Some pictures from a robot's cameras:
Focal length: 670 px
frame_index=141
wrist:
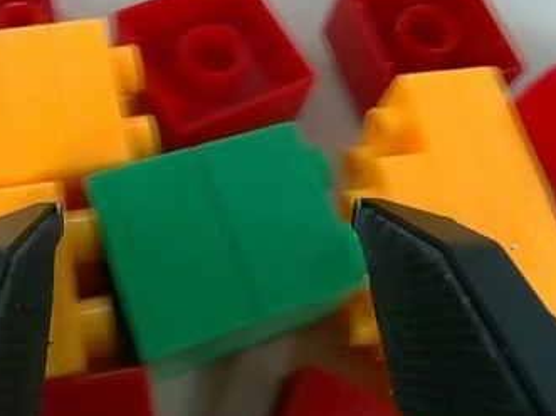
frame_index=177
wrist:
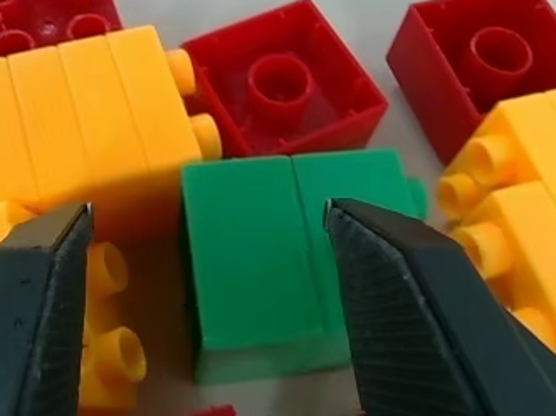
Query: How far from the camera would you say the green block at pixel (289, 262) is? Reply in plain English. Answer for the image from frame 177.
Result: The range from the camera to the green block at pixel (289, 262) is 10.4 cm.
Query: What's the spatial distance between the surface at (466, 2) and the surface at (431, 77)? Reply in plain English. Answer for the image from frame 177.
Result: The direct distance between the surface at (466, 2) and the surface at (431, 77) works out to 1.7 cm.
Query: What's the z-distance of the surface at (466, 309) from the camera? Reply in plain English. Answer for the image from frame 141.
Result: The depth of the surface at (466, 309) is 7.3 cm.
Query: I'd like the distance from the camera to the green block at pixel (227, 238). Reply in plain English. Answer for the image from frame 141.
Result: The photo places the green block at pixel (227, 238) at a depth of 10.7 cm.
